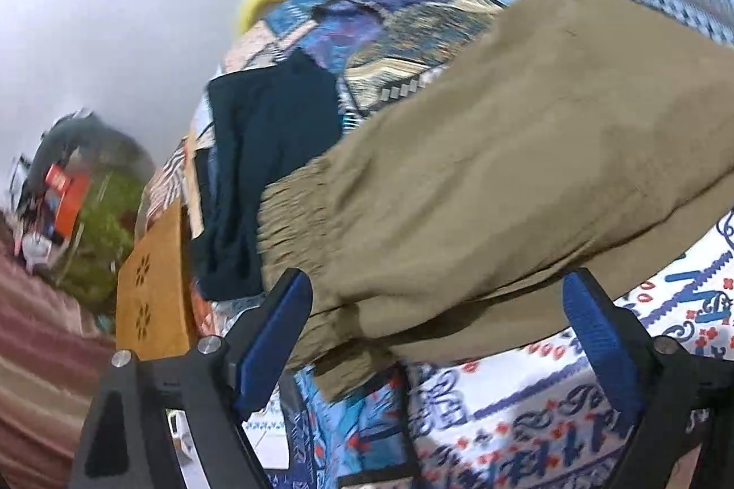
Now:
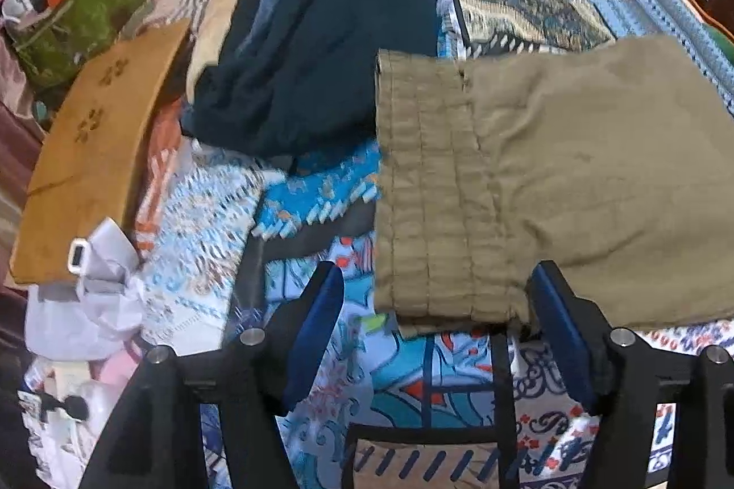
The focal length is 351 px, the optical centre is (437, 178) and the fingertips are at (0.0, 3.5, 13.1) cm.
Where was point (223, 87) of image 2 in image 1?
[207, 255]
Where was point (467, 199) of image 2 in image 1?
[319, 271]
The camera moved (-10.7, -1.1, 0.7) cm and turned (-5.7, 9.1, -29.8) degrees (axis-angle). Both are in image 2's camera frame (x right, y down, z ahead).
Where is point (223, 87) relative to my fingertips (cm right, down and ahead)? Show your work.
In image 1: (207, 255)
Lens distortion: too large to triangulate
Estimated depth: about 27.1 cm
Right of the camera: about -19.7 cm
Down from the camera: about -8.4 cm
Offset = (right, down, depth) - fingertips = (-19.7, -8.4, 27.1) - (0.0, 3.5, 13.1) = (-19.7, -11.9, 14.0) cm
If I closed now, would that point be between the fingertips? no
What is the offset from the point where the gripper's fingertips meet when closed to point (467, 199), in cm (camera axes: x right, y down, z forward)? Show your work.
In image 1: (319, 271)
Lens distortion: small
Without the rotation = (319, 271) rotated by (5.7, -9.1, 29.8) degrees = (233, 152)
Parallax in x = 233 - 467 = -234 px
Pixels from centre = 233 - 437 = -204 px
Depth = (focal length * move right - pixels from centre * move ahead) / parallax = (351 * (-10.7) - (-204) * 0.7) / (-234) = (-3755.7 - (-142.8)) / (-234) = -3612.9 / (-234) = 15.4 cm
Right of the camera = (x - centre x) * depth / focal length = (467 - 437) * 15.4 / 351 = 1.3 cm
Down from the camera = (y - centre y) * depth / focal length = (199 - 178) * 15.4 / 351 = 0.9 cm
Offset = (right, down, depth) - fingertips = (1.3, 0.9, 15.4) - (0.0, 3.5, 13.1) = (1.3, -2.6, 2.3) cm
If I closed now, would that point be between the fingertips? no
